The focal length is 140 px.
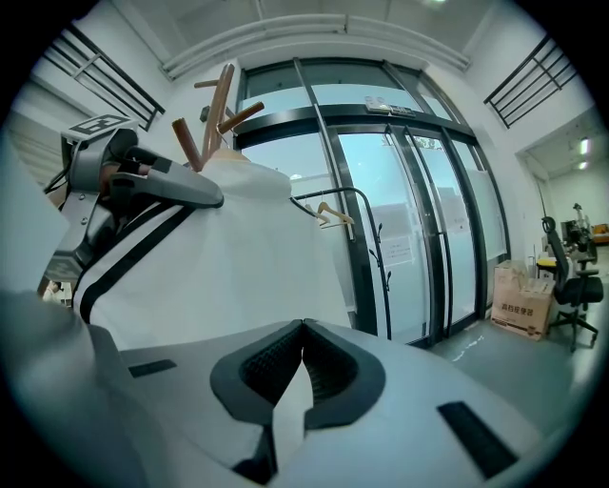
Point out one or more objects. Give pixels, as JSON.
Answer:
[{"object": "white garment", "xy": [247, 257]}]

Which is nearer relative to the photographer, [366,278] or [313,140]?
[366,278]

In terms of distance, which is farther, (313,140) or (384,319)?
(313,140)

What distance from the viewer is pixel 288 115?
116.7 centimetres

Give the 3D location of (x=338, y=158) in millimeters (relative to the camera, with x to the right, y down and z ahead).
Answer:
(308, -795, 1169)

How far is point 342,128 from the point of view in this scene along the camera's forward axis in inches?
47.30

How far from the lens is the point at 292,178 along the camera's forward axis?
1238 millimetres

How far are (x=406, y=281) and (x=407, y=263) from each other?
163mm

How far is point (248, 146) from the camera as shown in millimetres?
1291

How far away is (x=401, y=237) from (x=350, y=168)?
774 millimetres

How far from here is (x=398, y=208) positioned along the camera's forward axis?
114.6 centimetres

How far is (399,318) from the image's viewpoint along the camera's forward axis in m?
1.097

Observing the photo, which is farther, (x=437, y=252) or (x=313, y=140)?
(x=313, y=140)

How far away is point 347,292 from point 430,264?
0.839m

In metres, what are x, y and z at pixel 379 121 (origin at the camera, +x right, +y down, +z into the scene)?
(0.813, -1.357, 1.167)

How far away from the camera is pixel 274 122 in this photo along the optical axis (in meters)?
1.173

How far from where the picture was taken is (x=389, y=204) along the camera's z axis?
45.38 inches

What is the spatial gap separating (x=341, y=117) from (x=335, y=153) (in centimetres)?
48.4
